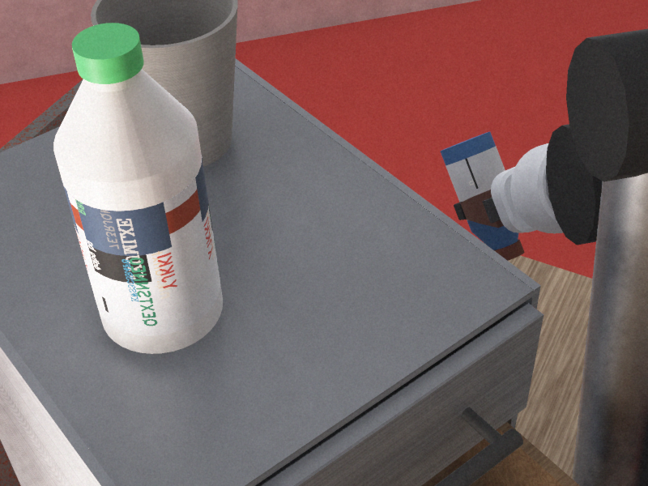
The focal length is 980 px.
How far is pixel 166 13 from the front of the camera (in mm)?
645

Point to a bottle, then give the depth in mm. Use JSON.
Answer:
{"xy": [138, 198], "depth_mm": 459}

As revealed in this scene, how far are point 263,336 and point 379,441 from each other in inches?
3.40

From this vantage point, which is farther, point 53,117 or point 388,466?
point 53,117

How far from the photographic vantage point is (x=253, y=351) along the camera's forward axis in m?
0.535

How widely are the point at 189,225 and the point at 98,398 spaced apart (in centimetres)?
10.7

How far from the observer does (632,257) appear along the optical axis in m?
0.603

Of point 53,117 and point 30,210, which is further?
point 53,117

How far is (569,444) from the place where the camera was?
1.072m

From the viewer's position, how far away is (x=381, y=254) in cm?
58.7

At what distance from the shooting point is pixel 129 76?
1.441 ft

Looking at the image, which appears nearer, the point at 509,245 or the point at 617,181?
the point at 617,181

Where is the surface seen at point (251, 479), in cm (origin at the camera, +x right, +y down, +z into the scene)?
(-3.5, 11.5, 47.8)

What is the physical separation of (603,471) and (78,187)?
444mm

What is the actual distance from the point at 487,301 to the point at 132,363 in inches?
7.89

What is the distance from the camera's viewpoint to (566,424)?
1.090 m

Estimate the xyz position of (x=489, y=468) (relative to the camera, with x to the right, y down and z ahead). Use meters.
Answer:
(0.091, 0.123, 0.538)

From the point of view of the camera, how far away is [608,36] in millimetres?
557
